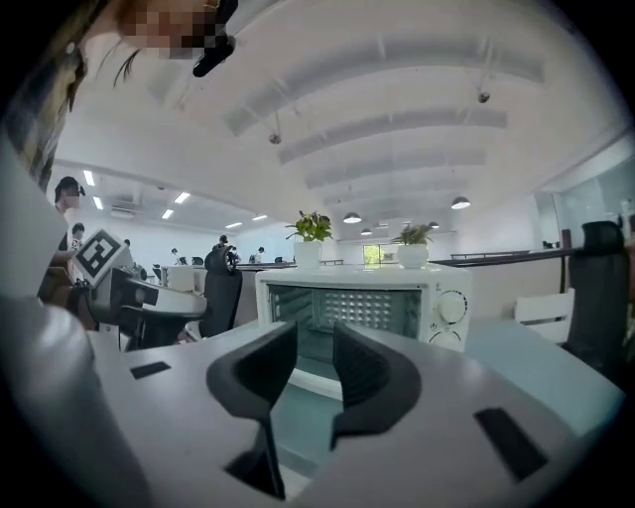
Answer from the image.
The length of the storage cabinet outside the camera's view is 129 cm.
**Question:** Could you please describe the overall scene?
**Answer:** The fisheye image shows a spacious white room with a curved ceiling and hanging lamps, where several people are visible on the left and in the background. Dark gripper fingers occupy the foreground, facing a white oven with a glass door and potted plants on top. Dark chairs and a white chair stand around the area.

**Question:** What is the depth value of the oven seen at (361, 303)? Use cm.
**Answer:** 47

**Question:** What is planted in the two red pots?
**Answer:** Green leafy plants, but the pots are white.

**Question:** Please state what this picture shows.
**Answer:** A wide-angle view from a gripper shows a white countertop oven with two potted plants on top, in a large bright room.

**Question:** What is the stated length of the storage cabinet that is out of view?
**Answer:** 129 cm.

